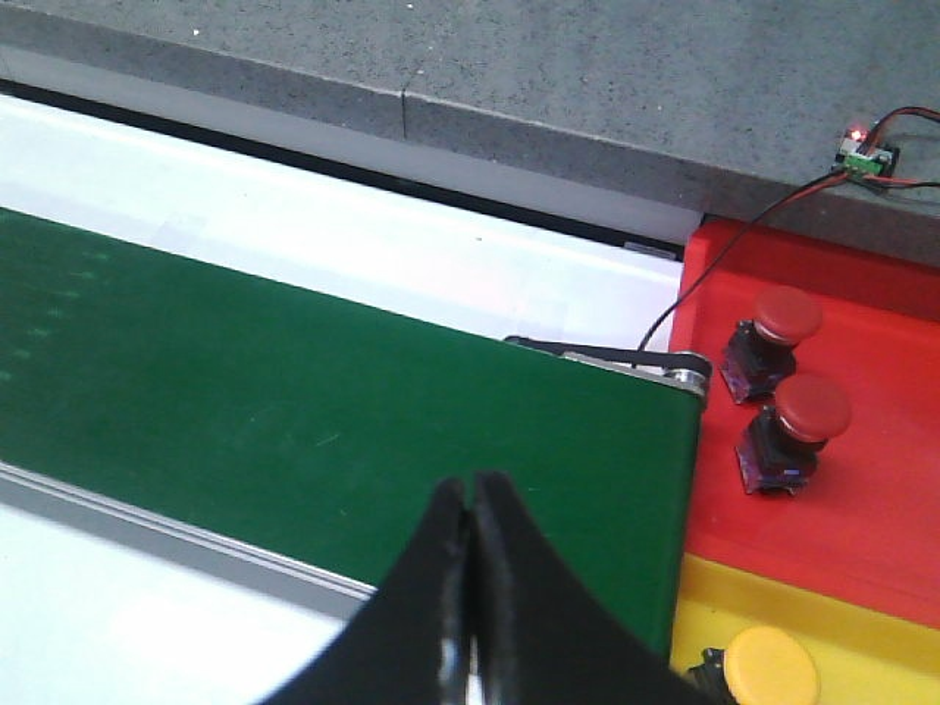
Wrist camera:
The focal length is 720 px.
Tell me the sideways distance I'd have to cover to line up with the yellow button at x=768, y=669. 118 mm right
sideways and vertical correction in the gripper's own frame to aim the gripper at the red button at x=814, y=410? 171 mm right, 93 mm down
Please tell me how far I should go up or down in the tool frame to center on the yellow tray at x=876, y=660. 208 mm down
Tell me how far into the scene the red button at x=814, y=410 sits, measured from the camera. roughly 368 mm
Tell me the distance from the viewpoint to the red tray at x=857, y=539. roughly 404 mm
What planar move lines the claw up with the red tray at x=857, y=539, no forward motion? 212 mm right, 177 mm down
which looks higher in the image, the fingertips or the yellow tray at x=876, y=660 the fingertips
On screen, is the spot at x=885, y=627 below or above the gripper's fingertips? below
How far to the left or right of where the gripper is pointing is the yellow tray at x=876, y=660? 201 mm right
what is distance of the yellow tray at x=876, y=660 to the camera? roughly 364 mm
